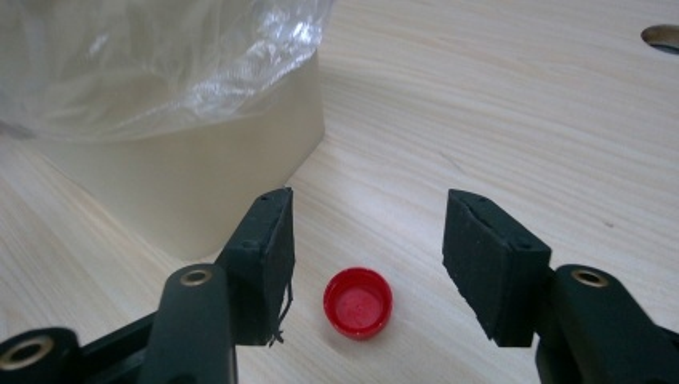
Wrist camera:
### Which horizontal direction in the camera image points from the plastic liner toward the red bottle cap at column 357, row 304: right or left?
right

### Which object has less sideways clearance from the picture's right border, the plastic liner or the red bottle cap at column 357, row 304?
the red bottle cap

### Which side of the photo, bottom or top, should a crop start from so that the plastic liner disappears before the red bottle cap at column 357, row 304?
top

